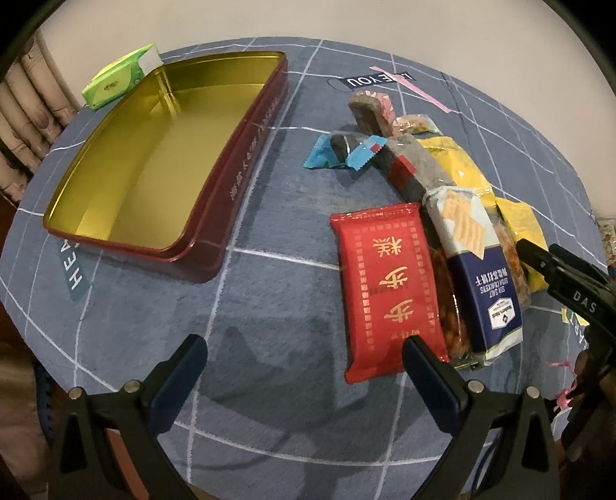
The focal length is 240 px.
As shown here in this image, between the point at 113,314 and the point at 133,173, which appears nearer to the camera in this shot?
the point at 113,314

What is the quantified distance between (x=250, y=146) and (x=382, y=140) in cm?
9.9

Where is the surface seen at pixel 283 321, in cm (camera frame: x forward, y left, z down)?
(13.8, 1.2, 3.3)

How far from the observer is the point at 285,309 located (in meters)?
0.140

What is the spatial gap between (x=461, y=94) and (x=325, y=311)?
415mm

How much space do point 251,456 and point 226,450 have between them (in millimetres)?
16

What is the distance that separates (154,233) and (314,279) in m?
0.124

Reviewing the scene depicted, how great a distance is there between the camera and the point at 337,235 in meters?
0.155

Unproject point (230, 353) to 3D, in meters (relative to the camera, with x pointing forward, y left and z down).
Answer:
(0.130, 0.044, 0.053)

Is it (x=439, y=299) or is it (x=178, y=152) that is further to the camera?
(x=178, y=152)

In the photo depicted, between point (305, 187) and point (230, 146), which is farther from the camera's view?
point (305, 187)

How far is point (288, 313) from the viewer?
13.9cm

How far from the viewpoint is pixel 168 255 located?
0.330 feet

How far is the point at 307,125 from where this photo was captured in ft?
0.630

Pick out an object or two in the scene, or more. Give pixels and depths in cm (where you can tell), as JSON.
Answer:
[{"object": "blue-wrapped sweet", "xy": [339, 152], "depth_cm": 15.8}, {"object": "blue grid-patterned cloth", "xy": [269, 292], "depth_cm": 14.3}, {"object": "tin", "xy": [239, 162], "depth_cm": 13.8}, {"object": "green packet", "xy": [115, 78]}, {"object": "blue-and-white cracker pack", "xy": [477, 269], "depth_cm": 11.3}, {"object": "red packet", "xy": [385, 284], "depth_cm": 12.9}]

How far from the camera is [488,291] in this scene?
10.9cm

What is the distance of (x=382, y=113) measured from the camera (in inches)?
5.72

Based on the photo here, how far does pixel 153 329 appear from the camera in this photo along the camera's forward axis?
0.430ft
